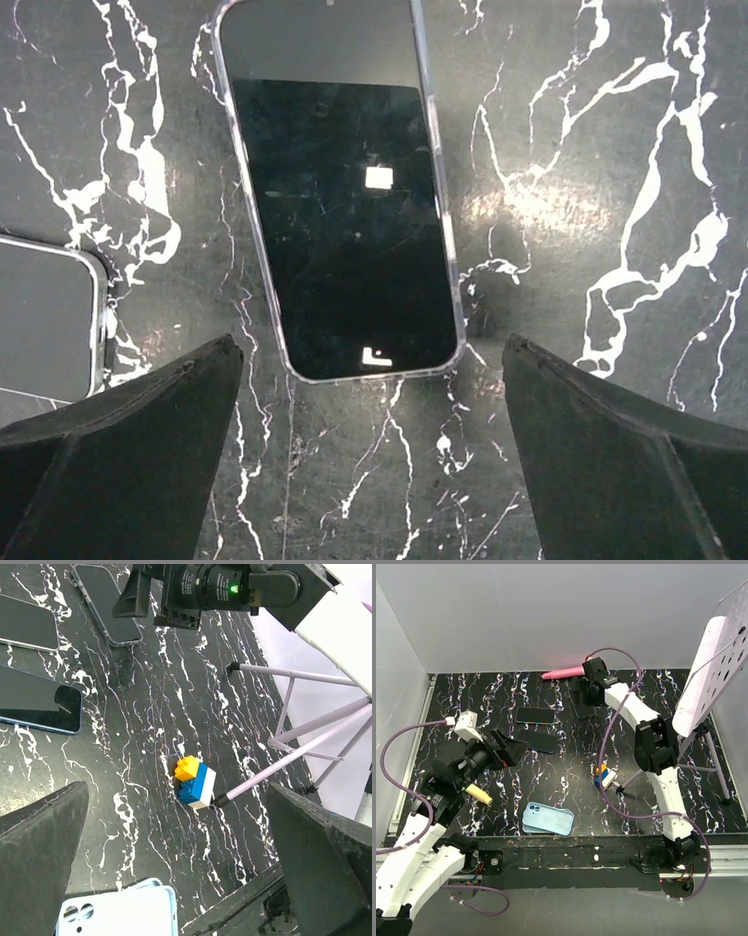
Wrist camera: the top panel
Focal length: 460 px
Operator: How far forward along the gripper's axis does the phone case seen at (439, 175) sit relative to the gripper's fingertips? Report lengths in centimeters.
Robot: Approximately 5.7 centimeters.
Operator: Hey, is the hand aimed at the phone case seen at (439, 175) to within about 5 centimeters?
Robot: Yep.
